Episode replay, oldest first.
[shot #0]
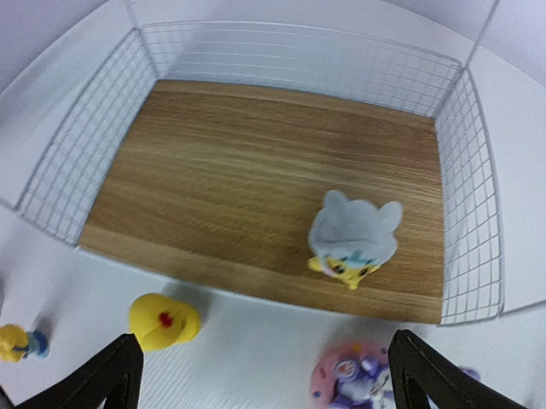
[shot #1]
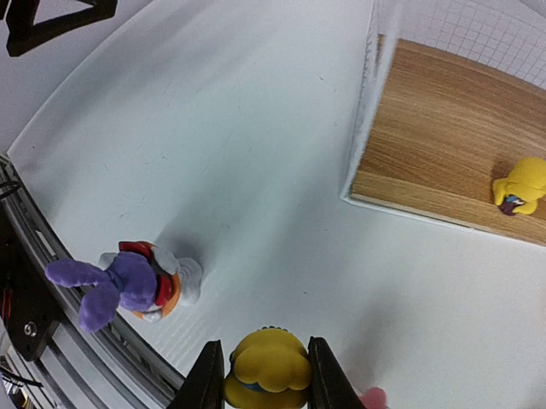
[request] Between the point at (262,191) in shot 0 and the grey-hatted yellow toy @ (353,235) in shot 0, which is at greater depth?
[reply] the point at (262,191) in shot 0
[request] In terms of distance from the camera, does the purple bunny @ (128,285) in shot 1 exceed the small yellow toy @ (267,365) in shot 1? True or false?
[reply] true
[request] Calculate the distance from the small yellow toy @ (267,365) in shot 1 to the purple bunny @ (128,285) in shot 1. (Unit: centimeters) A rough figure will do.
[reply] 9 centimetres
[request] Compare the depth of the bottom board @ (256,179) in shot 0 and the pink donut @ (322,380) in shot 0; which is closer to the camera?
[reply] the pink donut
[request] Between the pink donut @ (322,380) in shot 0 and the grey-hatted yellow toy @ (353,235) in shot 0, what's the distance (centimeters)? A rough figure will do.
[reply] 10 centimetres
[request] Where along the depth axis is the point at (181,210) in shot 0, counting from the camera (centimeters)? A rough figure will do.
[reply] 22 centimetres
